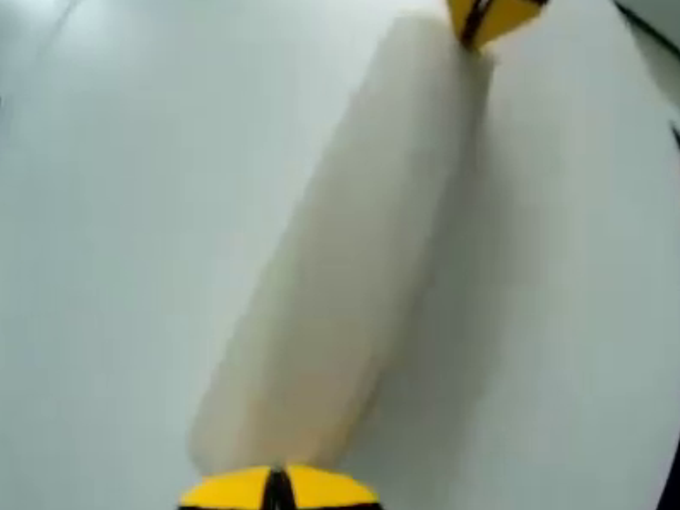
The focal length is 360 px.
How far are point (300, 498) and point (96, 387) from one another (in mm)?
132

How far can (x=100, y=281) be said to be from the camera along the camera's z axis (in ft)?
0.509

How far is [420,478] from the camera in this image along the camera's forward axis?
0.132 metres

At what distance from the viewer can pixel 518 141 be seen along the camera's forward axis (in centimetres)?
17.2

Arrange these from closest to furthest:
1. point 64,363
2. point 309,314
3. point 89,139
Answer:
point 309,314 < point 64,363 < point 89,139

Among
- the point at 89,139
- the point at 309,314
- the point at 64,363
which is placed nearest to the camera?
the point at 309,314

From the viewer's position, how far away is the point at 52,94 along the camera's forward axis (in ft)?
0.639

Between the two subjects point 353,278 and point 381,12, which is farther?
point 381,12

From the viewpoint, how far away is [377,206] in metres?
0.128

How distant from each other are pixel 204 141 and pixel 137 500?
0.192 meters

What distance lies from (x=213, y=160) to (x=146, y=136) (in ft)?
0.164

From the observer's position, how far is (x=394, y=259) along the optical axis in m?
0.127

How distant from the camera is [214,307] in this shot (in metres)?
0.151

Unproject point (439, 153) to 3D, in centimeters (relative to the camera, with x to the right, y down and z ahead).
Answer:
(4.1, -4.2, 13.9)

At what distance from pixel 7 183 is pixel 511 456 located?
1.177 ft

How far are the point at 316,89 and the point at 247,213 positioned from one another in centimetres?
7.9

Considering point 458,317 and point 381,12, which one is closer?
point 458,317

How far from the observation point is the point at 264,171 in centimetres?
16.7

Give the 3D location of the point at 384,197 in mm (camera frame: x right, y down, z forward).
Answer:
(16, -21, 129)

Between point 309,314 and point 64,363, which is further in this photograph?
point 64,363

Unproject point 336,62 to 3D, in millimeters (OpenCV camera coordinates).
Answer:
(2, -111, 185)

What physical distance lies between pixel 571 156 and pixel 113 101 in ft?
0.917

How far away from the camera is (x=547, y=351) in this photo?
0.145 meters
